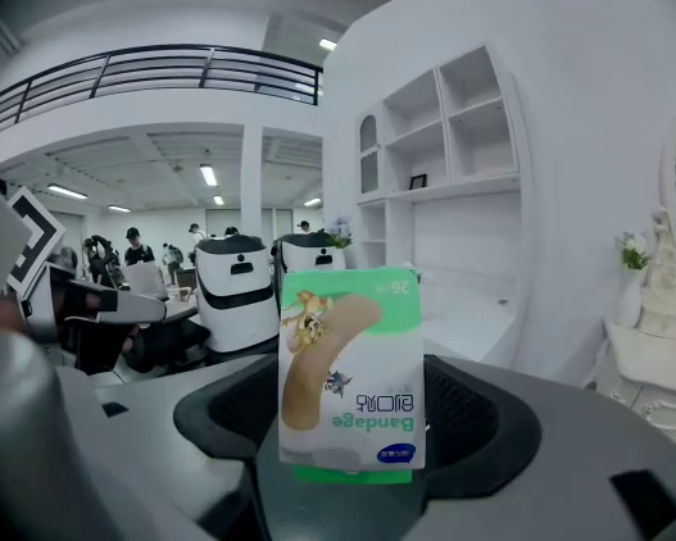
estimated depth of the spot at pixel (296, 158)	3.15 m.
the spot at pixel (344, 167) depth estimate	1.85 m.
camera range to the spot at pixel (508, 304)	0.61 m.
camera-to-spot at pixel (234, 99) distance	1.66 m.
the spot at pixel (440, 195) depth from viewpoint	0.91 m.
depth at the spot at pixel (300, 200)	4.46 m.
camera depth of the spot at pixel (254, 407)	0.07 m.
